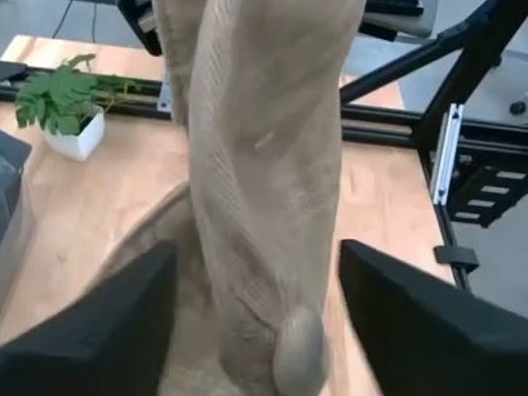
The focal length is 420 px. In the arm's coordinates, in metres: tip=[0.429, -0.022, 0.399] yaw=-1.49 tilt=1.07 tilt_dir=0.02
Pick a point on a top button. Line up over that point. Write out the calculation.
Top button: at (301, 346)
Going straight down, the gripper lands at: (252, 253)
Error right in the picture ≈ 0.003 m
Error up in the picture ≈ -0.031 m
Picture right, in the arm's axes = (cos(yaw), sin(yaw)) = (cos(-1.49), sin(-1.49)) = (0.081, -0.997)
Picture up, in the arm's axes = (-sin(yaw), cos(yaw)) = (0.997, 0.081)
Move = error right * picture right + error up * picture up = 0.003 * (0.081, -0.997) + (-0.031) * (0.997, 0.081) = (-0.031, -0.006) m
Target = tip + move = (0.429, -0.022) + (-0.031, -0.006) = (0.398, -0.028) m
Length of the move = sqrt((-0.031)^2 + (-0.006)^2) = 0.032 m
Lined up before the move (within 0.02 m)? 0.032 >= 0.02, so no
